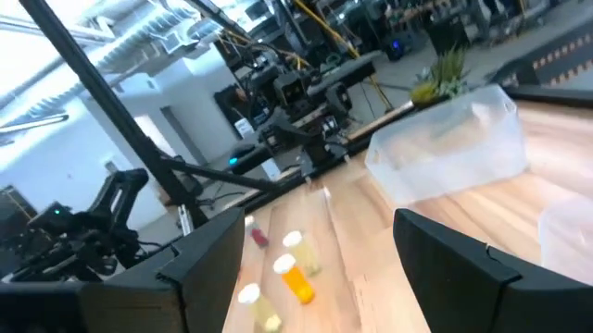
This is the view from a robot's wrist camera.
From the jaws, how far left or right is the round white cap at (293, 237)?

1.2 centimeters to the left

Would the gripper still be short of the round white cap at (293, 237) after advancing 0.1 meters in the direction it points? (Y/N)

Y

